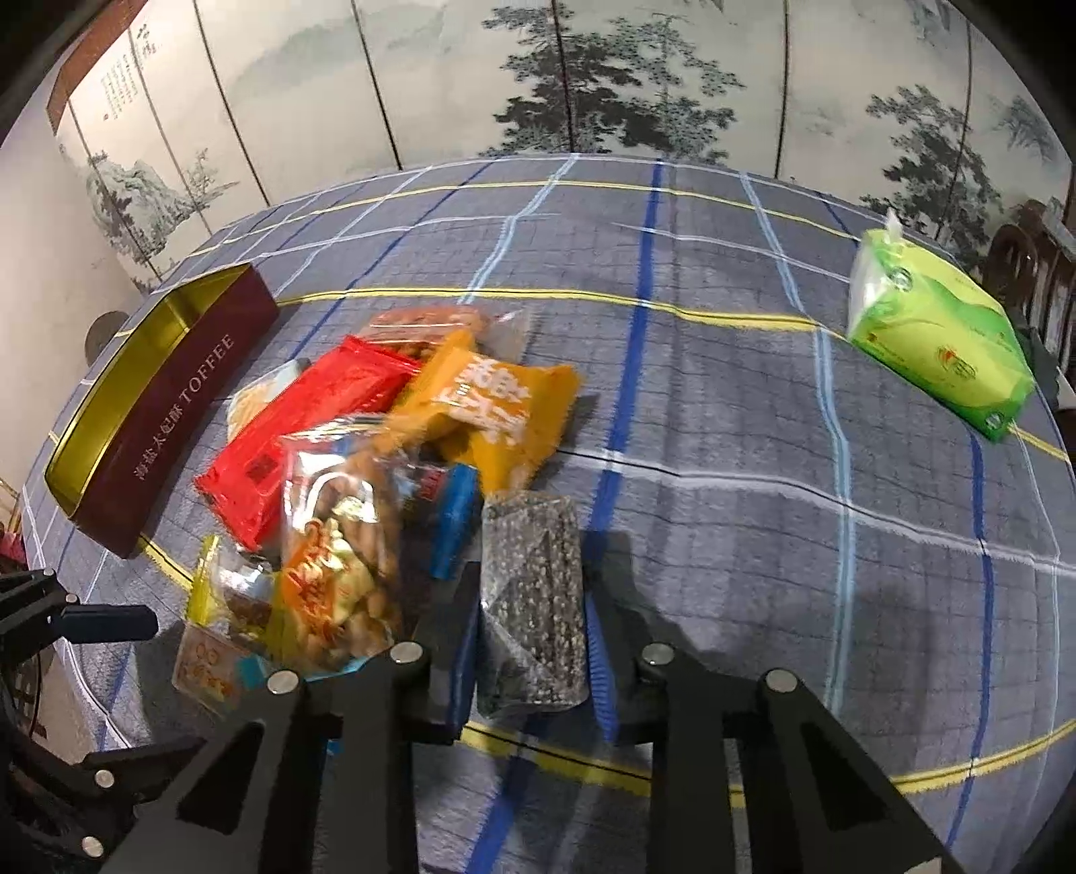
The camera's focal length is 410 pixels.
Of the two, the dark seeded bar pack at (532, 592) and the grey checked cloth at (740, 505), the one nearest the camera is the dark seeded bar pack.
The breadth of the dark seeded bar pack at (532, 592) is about 3 centimetres.
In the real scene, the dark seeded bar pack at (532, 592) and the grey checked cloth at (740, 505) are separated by 9 centimetres, point to point.
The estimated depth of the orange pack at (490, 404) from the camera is 14 centimetres.
